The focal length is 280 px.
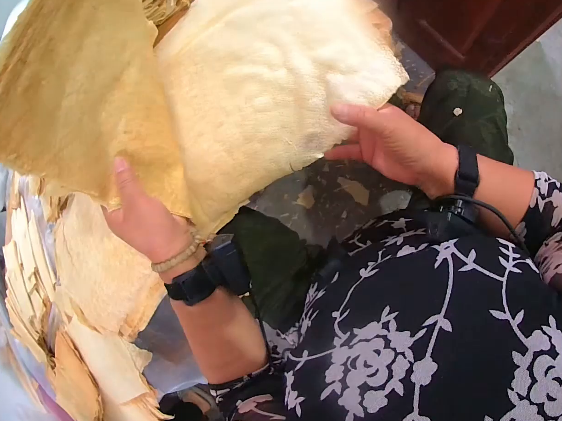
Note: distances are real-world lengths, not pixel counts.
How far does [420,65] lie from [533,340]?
822mm

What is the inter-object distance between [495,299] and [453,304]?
35mm

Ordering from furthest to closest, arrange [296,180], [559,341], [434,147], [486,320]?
[296,180] → [434,147] → [486,320] → [559,341]

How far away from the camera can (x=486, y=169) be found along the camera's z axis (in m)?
0.236

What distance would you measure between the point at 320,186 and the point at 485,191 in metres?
0.657

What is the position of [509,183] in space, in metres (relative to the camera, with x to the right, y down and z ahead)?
(0.242, -0.029, 0.230)

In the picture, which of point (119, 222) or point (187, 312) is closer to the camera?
point (119, 222)

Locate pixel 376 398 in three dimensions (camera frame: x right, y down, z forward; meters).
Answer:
(0.061, 0.138, 0.163)

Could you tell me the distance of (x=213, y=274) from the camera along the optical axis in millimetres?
324

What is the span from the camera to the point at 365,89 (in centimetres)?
28.8

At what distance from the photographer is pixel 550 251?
0.191m

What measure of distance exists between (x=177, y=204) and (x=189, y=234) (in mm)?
44

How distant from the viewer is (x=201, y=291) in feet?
1.015

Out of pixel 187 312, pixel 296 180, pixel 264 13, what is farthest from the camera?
pixel 296 180

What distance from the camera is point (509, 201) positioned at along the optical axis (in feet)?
0.744

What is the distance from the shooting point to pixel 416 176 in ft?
0.894

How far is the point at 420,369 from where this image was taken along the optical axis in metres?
0.161

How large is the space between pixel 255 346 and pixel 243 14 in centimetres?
46.7

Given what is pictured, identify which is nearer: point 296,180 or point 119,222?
point 119,222

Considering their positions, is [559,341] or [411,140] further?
[411,140]

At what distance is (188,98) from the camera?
1.269 ft

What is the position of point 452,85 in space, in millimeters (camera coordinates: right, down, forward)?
(230, -178, 311)

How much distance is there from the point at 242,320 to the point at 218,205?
0.155m
